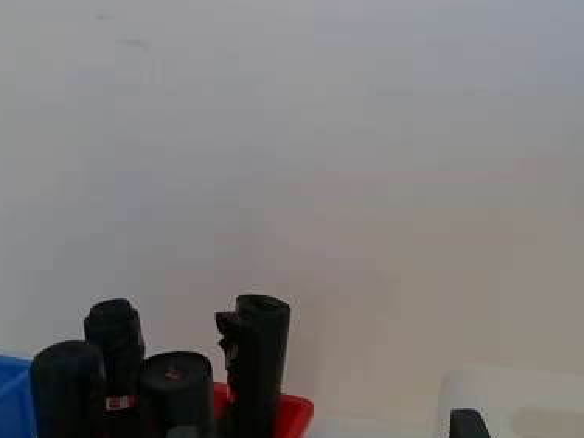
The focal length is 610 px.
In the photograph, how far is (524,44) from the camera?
468 mm

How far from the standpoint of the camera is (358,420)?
0.592 meters

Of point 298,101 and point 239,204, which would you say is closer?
point 298,101

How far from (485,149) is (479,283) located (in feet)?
0.381

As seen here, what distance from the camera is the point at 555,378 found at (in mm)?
443

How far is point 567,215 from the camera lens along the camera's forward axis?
0.487m

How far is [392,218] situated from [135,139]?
0.257m

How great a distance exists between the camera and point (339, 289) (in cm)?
57.0

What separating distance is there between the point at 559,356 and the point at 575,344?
0.017m

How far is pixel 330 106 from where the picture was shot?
529 millimetres

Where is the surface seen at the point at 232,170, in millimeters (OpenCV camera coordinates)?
(-55, -45, 574)

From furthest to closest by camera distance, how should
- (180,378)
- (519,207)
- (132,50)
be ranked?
(132,50)
(519,207)
(180,378)

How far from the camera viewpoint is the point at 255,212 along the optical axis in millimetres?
578

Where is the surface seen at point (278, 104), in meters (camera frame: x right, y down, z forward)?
(-0.011, -0.100, 0.544)

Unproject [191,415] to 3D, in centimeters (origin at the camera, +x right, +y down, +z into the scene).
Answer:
(-5.8, 11.4, 35.0)

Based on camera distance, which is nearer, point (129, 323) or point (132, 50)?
point (129, 323)

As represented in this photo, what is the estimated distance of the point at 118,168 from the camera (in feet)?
2.006

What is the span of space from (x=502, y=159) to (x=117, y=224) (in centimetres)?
37.8

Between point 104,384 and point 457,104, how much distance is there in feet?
1.111

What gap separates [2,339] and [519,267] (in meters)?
0.580

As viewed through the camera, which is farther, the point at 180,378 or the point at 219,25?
the point at 219,25

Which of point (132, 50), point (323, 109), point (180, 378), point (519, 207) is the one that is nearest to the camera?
point (180, 378)

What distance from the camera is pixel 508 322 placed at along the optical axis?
0.525 m
